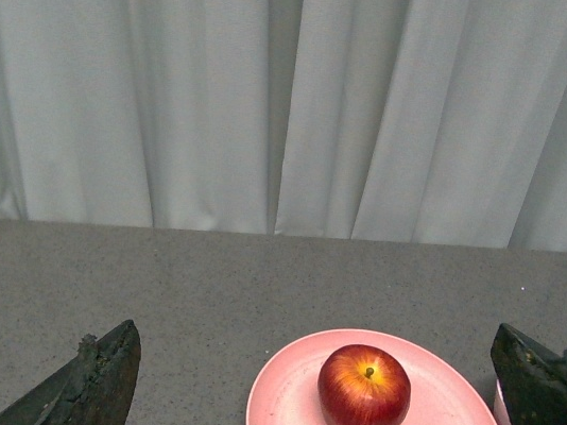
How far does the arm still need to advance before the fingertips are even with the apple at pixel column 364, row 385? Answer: 17.5 centimeters
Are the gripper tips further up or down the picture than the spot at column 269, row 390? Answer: up
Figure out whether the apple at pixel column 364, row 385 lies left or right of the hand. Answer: right
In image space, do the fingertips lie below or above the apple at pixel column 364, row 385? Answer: above
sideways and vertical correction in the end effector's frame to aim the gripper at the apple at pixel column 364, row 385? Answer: right: 6.7 centimeters, then down: 20.1 centimeters
